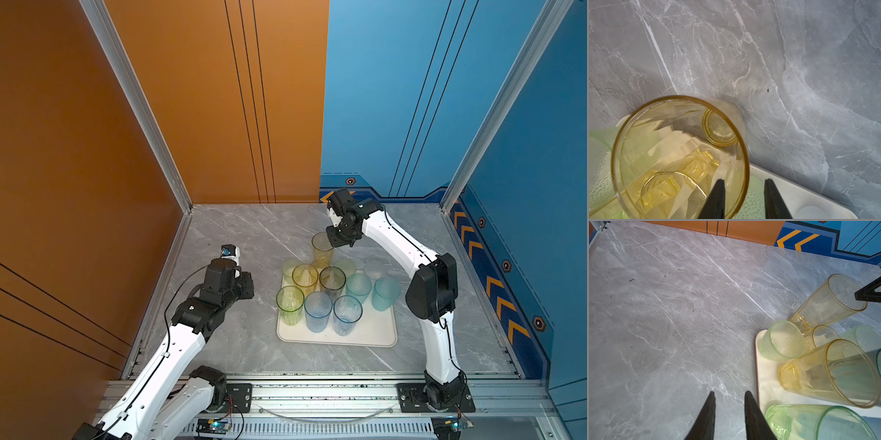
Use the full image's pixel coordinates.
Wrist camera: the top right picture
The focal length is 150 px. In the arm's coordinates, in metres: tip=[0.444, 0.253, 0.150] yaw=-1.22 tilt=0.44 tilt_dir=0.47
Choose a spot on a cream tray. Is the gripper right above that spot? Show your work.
Cream tray: at (829, 201)
Spot straight below the gripper: (745, 187)
Offset right in the picture: about 0.113 m
Offset up in the picture: about -0.092 m
Picture right, in the arm's axes = (cos(yaw), sin(yaw)) = (cos(-1.22), sin(-1.22)) = (0.344, -0.939)
Picture up, in the arm's axes = (-sin(yaw), cos(yaw)) = (0.939, 0.344)
Move = offset right * picture right + offset up * picture up = 0.113 * (0.344, -0.939) + (-0.092) * (0.939, 0.344) = (-0.048, -0.138) m
Goal = tip + move = (0.444, 0.253) + (-0.048, -0.138) = (0.396, 0.115) m
Length of the move = sqrt((-0.048)^2 + (-0.138)^2) = 0.146 m
Lined up (within 0.02 m)? 0.146 >= 0.02, so no
